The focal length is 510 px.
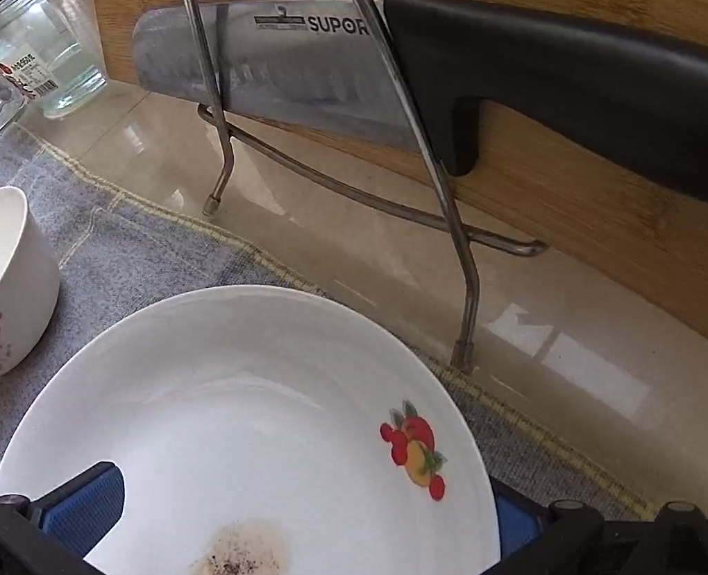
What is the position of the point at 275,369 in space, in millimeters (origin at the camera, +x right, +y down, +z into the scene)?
(-26, 27, 170)

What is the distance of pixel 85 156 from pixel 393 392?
29.0 cm

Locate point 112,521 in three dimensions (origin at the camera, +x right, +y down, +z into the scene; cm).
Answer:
(-5.8, 5.6, 10.7)

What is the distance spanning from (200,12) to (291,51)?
1.83 inches

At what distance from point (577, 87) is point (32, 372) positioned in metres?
0.253

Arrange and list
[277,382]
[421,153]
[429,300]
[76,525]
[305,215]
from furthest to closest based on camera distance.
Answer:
1. [305,215]
2. [429,300]
3. [277,382]
4. [421,153]
5. [76,525]

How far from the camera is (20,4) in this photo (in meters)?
0.305

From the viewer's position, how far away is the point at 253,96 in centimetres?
17.7

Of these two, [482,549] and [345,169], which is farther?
[345,169]

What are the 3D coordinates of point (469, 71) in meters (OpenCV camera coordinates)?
(0.026, -0.047, 0.105)

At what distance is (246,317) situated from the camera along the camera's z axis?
0.168 m

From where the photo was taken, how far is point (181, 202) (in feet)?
0.850

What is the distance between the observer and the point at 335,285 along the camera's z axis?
204 mm

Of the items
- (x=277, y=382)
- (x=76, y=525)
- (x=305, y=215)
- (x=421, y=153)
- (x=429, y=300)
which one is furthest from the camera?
(x=305, y=215)

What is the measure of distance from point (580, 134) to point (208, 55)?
13.2 centimetres

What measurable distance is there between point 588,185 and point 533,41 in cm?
3.9

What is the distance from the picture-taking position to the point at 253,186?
0.818ft

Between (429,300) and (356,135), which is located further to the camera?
(429,300)

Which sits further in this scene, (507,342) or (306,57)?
(507,342)

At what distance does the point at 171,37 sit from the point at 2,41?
26.5 cm

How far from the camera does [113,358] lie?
173 mm

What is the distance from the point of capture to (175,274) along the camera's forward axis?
0.231 metres

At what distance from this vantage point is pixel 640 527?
80mm
